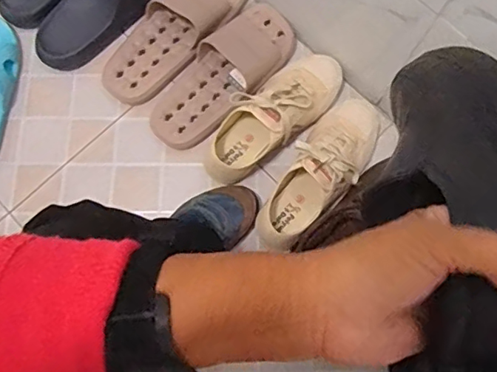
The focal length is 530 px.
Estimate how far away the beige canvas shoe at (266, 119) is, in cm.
76.7
